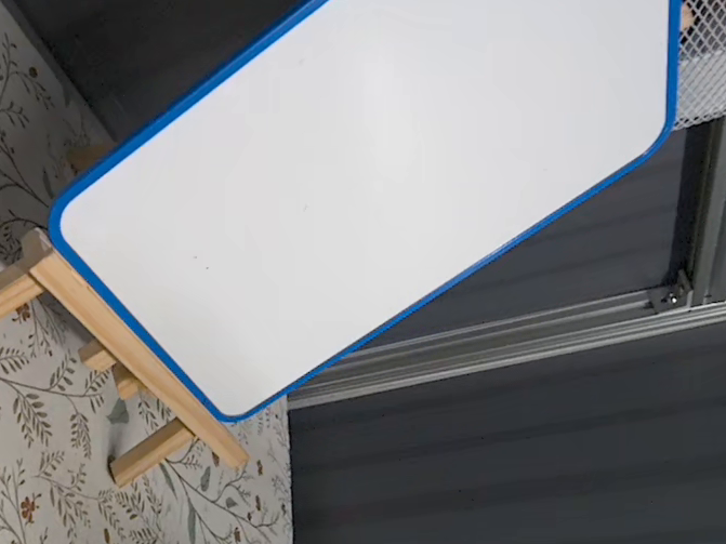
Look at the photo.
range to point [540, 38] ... 39 centimetres
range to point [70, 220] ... 31 centimetres
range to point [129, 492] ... 47 centimetres
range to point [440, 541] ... 83 centimetres
